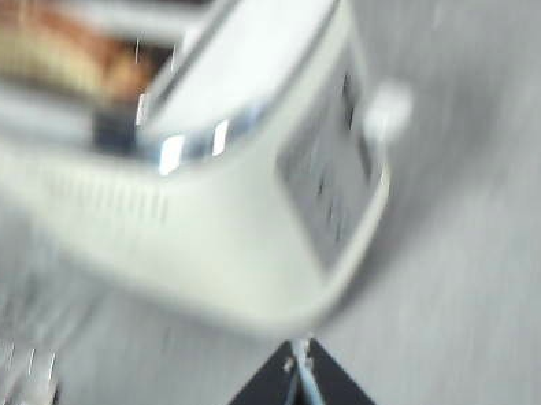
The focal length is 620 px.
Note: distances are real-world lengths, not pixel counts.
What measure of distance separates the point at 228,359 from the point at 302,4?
225mm

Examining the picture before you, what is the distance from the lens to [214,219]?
28.8 cm

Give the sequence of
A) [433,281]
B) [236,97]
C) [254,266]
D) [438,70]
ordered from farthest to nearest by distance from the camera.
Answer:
[438,70], [433,281], [254,266], [236,97]

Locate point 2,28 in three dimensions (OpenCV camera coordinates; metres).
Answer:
(-0.132, -0.085, 0.317)

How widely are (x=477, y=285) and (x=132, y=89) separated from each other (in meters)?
0.232

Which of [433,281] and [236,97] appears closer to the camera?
[236,97]

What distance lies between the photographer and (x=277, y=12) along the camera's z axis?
0.284 metres

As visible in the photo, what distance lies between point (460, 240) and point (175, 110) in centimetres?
21.7

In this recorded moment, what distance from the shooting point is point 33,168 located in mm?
331

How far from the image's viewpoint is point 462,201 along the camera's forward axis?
41.2cm

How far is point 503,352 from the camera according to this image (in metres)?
0.344

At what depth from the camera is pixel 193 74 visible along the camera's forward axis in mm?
277

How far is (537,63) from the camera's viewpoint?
463 mm

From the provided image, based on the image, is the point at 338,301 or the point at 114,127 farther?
the point at 338,301

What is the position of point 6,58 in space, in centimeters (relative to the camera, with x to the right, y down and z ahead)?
(-13.4, -7.3, 32.7)

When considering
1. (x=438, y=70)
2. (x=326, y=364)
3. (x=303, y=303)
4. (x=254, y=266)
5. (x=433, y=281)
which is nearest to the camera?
(x=326, y=364)

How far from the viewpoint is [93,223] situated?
1.180 ft

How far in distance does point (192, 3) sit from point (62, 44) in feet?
0.210

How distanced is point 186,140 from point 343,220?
0.123m

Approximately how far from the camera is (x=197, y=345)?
1.341 ft

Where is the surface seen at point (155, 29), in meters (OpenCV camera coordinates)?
(-0.055, -0.083, 0.305)

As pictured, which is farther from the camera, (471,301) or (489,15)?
(489,15)

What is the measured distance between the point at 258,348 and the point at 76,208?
0.464ft
